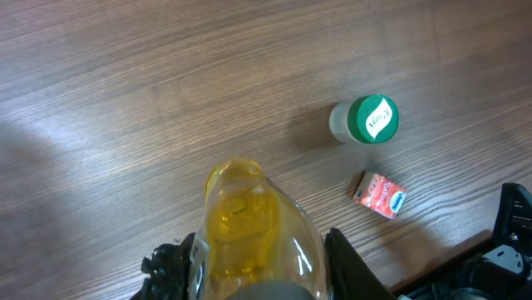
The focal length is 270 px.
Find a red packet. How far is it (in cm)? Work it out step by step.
Position in the image: (381, 195)
Opposite edges: (360, 183), (401, 205)
Size in the image = sqrt((401 - 360)**2 + (205 - 183)**2) = 47 px
Physical size ~ 7.5 cm
Distance from the camera = focal length * physical size / size in the image = 270 * 7.5 / 47 = 43.1 cm
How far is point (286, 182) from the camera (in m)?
0.42
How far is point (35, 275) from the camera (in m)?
0.35
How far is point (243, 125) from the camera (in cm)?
40.2
